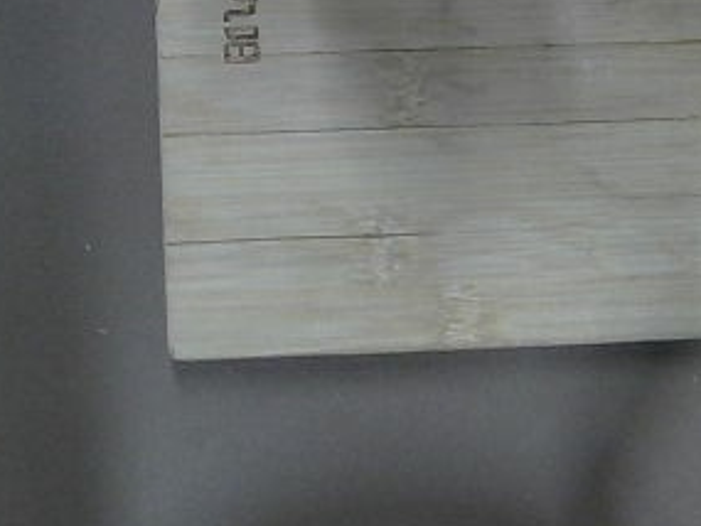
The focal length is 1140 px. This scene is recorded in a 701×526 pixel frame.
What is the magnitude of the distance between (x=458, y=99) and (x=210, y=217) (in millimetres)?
79

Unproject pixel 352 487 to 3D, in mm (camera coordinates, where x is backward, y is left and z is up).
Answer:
(-342, 0, -65)

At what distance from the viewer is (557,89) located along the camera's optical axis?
327 mm

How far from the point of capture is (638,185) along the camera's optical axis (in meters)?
0.333

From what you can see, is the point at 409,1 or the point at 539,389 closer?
the point at 409,1

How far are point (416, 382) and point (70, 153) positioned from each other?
0.399ft

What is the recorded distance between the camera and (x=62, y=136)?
0.326m

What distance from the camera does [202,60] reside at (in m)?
0.317

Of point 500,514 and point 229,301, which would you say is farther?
point 500,514

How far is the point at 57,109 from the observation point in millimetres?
325

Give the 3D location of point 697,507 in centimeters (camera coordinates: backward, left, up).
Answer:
(-35.1, -10.1, -7.1)

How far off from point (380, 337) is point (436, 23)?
9.1cm

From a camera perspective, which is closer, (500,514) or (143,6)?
(143,6)

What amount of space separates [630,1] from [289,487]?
0.173 metres

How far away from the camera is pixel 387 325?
0.329m

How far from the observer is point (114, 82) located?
326 millimetres

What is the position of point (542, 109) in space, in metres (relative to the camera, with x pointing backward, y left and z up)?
(-0.328, -0.055, 0.044)

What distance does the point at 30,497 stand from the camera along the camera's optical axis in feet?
1.098

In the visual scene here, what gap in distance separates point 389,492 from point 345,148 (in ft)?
0.334

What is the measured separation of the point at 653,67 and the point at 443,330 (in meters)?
0.097

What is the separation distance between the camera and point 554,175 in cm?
33.0
